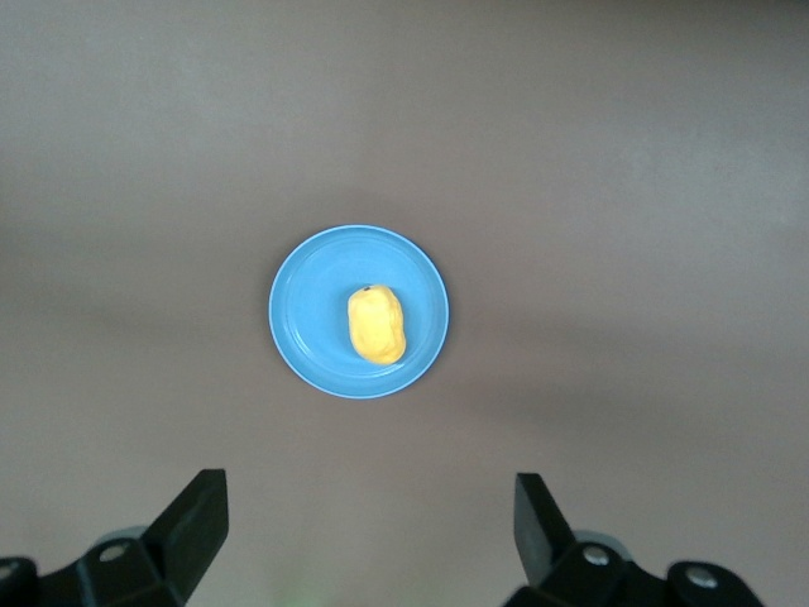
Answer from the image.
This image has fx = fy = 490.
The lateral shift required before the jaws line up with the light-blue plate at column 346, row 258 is 2 in to the left.
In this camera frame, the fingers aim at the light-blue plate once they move up.
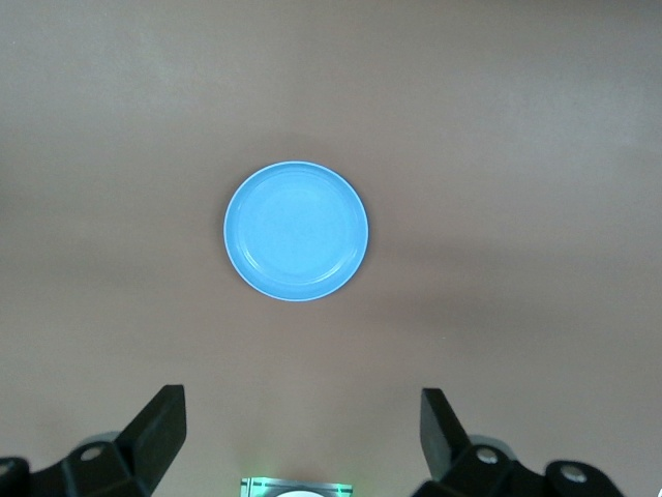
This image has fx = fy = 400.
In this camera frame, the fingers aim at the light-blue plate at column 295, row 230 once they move up.
